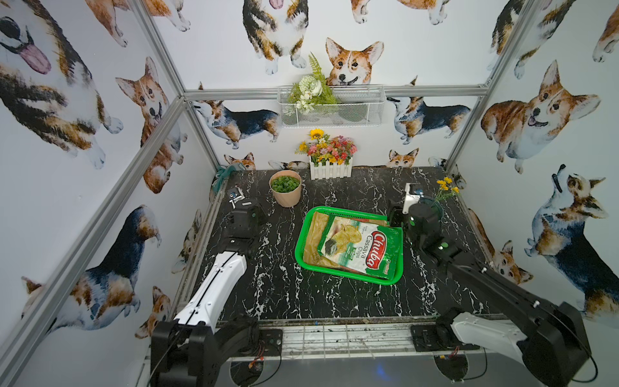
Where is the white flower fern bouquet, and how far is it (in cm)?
(311, 91), 79.9 cm
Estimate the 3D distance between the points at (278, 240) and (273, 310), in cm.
26.8
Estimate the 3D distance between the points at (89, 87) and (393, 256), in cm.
96.0
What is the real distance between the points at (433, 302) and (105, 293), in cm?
96.0
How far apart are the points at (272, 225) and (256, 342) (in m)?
0.45
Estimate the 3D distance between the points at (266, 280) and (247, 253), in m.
0.35
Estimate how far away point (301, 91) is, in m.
0.83
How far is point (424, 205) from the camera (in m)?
0.62
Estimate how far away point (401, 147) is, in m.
1.17
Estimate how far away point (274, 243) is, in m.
0.98
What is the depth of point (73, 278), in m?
0.49
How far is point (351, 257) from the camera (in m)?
0.85
